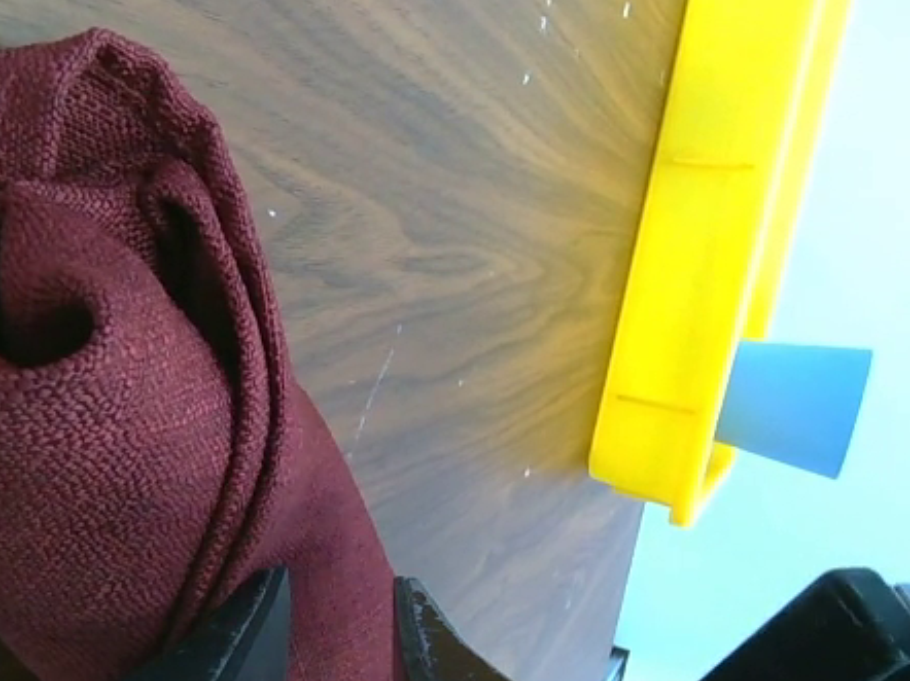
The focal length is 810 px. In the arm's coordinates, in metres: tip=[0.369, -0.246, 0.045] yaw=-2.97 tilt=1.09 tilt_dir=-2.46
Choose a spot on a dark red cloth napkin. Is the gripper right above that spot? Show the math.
Dark red cloth napkin: at (9, 297)
Spot straight below the gripper: (332, 590)
Error right in the image ≈ -0.046 m
Error up in the image ≈ 0.061 m
Image right, in the arm's axes = (cos(yaw), sin(yaw)) = (cos(-2.97), sin(-2.97)) = (-0.985, -0.171)
Image up, in the arm's axes = (-sin(yaw), cos(yaw)) = (0.171, -0.985)
Move = error right × image right + error up × image up = -0.046 × (-0.985, -0.171) + 0.061 × (0.171, -0.985) = (0.056, -0.052) m
New position = tip + move = (0.369, -0.246) + (0.056, -0.052) = (0.425, -0.298) m
Length of the move = √(0.056² + (-0.052)²) = 0.076 m
Lined up (within 0.02 m)? 0.076 ≥ 0.02, so no
